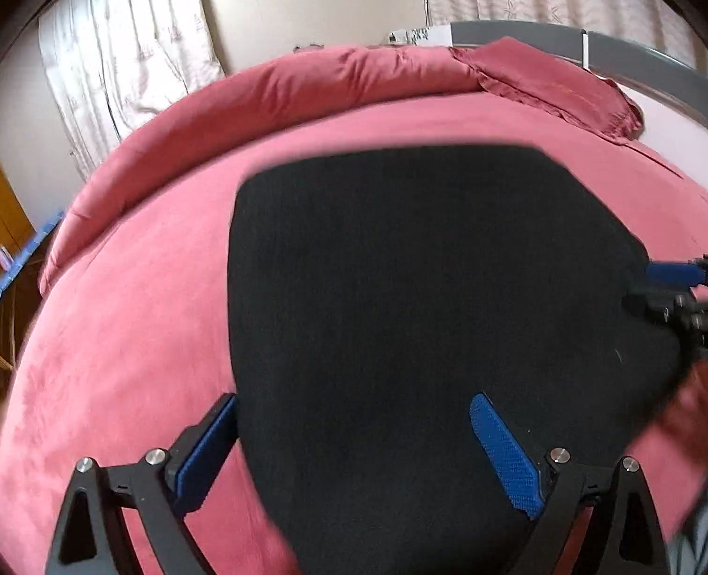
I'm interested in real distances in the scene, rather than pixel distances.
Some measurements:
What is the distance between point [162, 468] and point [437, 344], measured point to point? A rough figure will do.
0.13 m
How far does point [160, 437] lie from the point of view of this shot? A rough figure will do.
0.18 m
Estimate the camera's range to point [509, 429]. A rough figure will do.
0.08 m
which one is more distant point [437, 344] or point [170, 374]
Point [170, 374]
